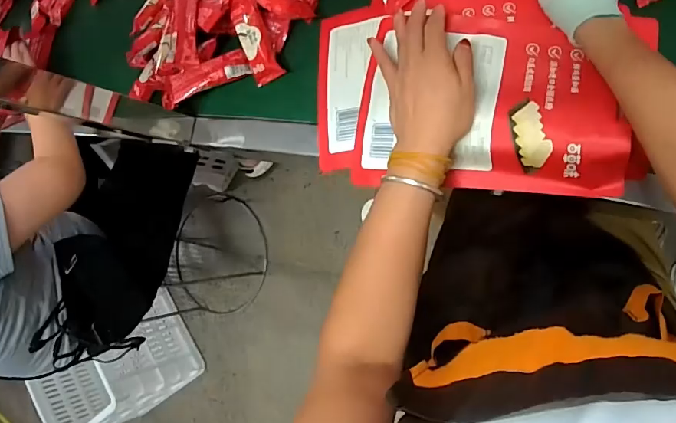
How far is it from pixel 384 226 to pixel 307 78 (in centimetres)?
26.0

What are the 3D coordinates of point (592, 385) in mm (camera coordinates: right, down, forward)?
(136, 96, 217)

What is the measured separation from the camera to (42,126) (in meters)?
0.647

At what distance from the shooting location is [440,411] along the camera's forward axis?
0.260 m

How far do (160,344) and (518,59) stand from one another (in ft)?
4.333

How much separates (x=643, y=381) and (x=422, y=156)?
271mm

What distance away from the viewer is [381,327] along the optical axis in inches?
15.70

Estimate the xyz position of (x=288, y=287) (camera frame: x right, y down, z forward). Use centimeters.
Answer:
(-13.6, 20.1, 126.1)

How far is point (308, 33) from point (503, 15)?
246 mm

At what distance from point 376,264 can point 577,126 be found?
0.749ft

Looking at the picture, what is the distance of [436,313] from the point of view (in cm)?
51.5

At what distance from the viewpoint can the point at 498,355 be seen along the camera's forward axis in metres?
0.290

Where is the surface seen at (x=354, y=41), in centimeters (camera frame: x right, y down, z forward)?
(1.4, -20.5, 54.4)

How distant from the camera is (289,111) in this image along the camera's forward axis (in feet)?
1.911

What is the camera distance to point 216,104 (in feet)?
2.047

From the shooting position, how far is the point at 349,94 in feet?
1.775

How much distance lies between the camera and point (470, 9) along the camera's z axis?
0.499 meters
